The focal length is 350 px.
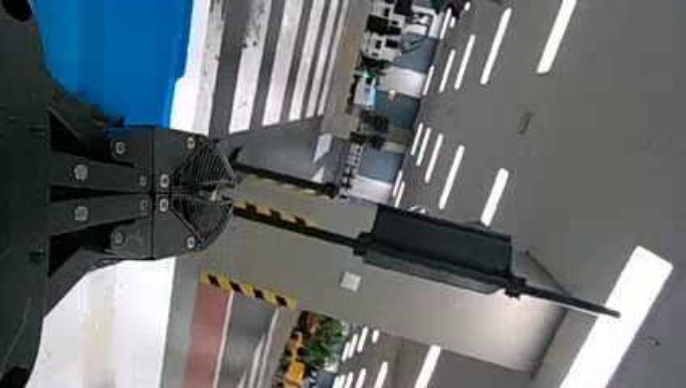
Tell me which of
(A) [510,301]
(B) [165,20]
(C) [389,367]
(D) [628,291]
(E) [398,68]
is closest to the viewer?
(B) [165,20]

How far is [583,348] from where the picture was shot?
2172 mm

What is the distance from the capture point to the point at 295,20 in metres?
3.37

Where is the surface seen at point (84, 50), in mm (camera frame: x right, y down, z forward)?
(-258, -142, 346)

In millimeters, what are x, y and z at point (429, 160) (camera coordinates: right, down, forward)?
(2263, -840, 9205)

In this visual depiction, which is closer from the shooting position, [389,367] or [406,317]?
[406,317]

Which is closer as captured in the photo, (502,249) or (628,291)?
(502,249)

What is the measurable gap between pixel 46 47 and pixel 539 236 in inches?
137.19

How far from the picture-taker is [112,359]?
0.55 meters

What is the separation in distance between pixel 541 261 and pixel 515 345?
0.78m

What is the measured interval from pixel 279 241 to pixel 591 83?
2.92 m

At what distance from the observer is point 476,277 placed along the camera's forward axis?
170.2 centimetres

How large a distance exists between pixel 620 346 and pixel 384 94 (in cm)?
1233.2

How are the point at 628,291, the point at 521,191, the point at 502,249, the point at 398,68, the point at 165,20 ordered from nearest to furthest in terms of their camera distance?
the point at 165,20
the point at 502,249
the point at 628,291
the point at 521,191
the point at 398,68

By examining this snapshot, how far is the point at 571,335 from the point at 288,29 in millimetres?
3362

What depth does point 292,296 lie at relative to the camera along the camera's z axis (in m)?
2.70

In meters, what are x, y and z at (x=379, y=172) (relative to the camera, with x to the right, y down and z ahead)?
(1.338, -0.766, 13.042)

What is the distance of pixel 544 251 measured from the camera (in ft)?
9.68

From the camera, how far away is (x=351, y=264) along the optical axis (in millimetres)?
2588

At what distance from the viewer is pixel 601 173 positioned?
2520 millimetres

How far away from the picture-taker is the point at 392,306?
2631 millimetres

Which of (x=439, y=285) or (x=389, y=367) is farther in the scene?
(x=389, y=367)

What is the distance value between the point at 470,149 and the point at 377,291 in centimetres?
425.1
